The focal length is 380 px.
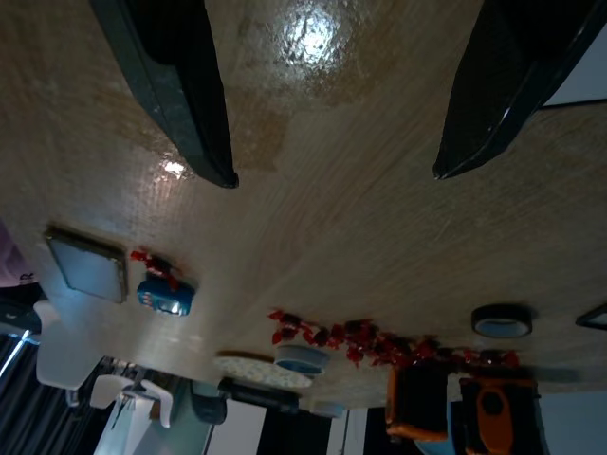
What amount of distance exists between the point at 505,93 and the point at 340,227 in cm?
18.6

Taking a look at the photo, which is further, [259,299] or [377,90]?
[259,299]

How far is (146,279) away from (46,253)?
4.32 inches

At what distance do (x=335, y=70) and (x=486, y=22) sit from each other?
0.090 meters

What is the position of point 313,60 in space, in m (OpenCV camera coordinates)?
(0.004, -0.072, 0.158)

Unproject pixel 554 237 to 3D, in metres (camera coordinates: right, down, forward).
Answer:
(0.150, 0.003, 0.224)

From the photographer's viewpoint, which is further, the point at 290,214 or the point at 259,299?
the point at 259,299

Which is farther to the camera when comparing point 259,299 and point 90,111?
point 259,299

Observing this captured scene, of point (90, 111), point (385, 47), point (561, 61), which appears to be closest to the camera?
point (561, 61)

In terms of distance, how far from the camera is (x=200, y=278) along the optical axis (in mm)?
378

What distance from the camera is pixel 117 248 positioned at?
359mm

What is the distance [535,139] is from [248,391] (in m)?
0.788

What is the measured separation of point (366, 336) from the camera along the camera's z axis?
15.74 inches

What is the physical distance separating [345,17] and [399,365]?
0.406 metres

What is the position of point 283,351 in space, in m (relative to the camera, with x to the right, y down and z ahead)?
(-0.028, 0.165, 0.527)

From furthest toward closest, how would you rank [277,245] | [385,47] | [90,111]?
[277,245] → [90,111] → [385,47]

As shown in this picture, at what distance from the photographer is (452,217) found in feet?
0.738

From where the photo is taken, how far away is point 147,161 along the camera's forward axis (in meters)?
0.236

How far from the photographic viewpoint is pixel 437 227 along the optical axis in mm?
237

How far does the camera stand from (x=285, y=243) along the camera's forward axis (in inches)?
11.36

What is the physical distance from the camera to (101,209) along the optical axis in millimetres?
300

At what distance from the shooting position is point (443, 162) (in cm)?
10.9

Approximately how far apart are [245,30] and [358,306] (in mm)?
276
